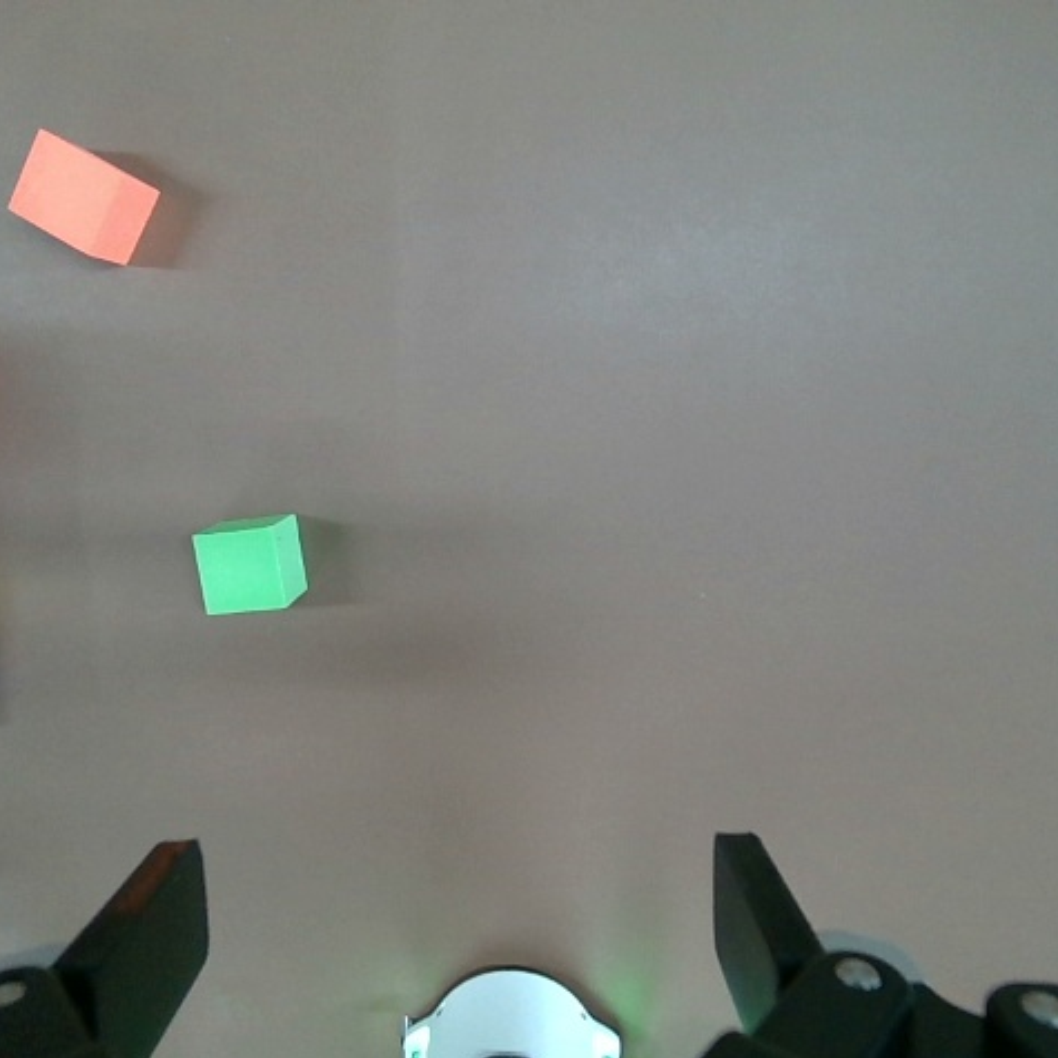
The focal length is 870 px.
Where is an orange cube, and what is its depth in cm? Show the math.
Pixel: (79, 199)
Edges: (62, 239), (102, 159)
Span in the image = sqrt((102 - 62)^2 + (239 - 159)^2) = 89 px
Actual span ≈ 6.0 cm
Distance = focal length * actual span / span in the image = 870 * 6.0 / 89 = 58.7 cm
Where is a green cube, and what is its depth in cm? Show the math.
Pixel: (248, 557)
Edges: (199, 570), (301, 560)
Span in the image = sqrt((301 - 199)^2 + (570 - 560)^2) = 102 px
Actual span ≈ 7.3 cm
Distance = focal length * actual span / span in the image = 870 * 7.3 / 102 = 62.3 cm
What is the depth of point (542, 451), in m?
0.658
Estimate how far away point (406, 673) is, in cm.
69.7
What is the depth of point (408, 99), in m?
0.612
